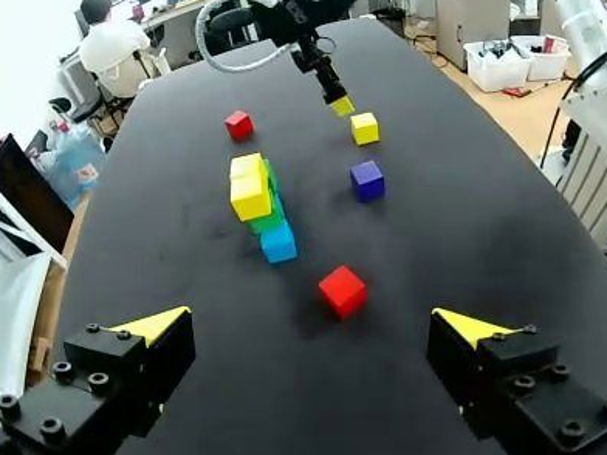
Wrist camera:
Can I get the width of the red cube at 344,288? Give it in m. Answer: 0.039
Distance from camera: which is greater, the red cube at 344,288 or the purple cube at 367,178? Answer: purple cube
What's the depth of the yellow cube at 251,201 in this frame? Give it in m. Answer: 0.292
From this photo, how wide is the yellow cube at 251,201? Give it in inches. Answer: 1.4
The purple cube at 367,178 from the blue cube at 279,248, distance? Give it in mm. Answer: 123
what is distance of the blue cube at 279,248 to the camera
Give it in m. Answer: 0.325
